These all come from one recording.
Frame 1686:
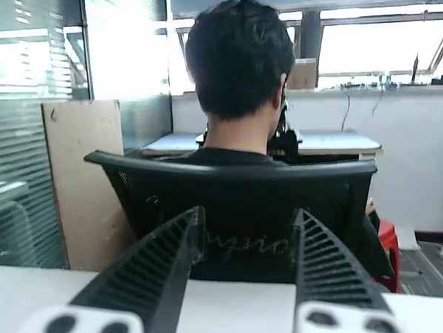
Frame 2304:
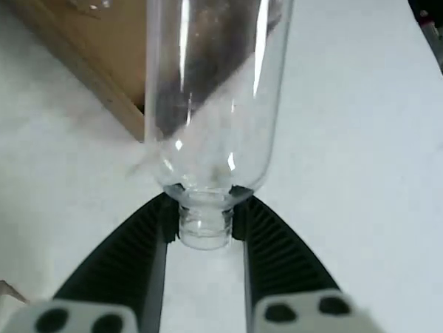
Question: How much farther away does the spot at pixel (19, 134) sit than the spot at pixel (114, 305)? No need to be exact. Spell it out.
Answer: Sixteen centimetres.

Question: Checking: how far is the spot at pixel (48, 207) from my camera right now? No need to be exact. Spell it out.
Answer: Twenty-five centimetres.

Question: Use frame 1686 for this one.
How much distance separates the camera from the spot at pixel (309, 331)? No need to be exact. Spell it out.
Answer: Seven centimetres.

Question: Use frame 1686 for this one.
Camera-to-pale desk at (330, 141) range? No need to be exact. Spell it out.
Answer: One hundred seventy-two centimetres.

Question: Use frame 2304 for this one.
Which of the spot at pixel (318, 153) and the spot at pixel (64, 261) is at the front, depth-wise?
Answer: The spot at pixel (64, 261).

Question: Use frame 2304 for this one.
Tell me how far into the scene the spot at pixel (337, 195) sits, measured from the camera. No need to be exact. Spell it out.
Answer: Thirty-seven centimetres.

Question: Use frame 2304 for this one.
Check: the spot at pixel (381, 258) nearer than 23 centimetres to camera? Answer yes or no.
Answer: No.

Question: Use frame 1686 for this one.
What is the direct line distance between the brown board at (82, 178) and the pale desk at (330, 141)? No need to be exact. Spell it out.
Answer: One hundred twenty centimetres.

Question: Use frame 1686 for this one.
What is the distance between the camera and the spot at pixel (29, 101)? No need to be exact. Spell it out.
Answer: One hundred one centimetres.

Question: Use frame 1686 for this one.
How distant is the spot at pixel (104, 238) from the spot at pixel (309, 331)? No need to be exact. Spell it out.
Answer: One hundred thirty-eight centimetres.

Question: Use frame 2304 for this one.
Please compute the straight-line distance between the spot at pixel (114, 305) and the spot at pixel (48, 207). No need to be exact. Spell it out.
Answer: Twenty centimetres.

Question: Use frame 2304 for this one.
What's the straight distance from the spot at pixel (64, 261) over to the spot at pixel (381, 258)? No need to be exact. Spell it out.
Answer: Thirty-four centimetres.

